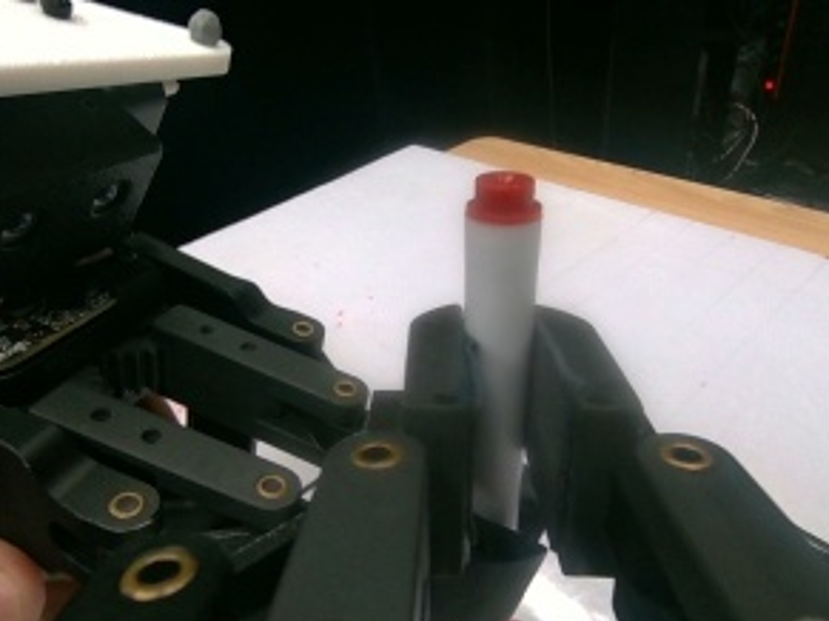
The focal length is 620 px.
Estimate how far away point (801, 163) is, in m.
1.666
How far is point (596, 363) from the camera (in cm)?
8.6
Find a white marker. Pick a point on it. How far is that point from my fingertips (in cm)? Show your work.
Where the fingertips would meet: at (494, 389), depth ≈ 11.2 cm
White marker: at (502, 215), depth ≈ 8.7 cm
Ahead = object depth - fingertip depth = 8.7 - 11.2 = -2.5 cm
Right of the fingertips ≈ -0.1 cm
Down from the fingertips ≈ -2.6 cm
Total distance = sqrt(ahead^2 + right^2 + down^2) = sqrt((-2.5)^2 + (-0.1)^2 + (-2.6)^2) = 3.6 cm
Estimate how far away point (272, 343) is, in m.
0.138
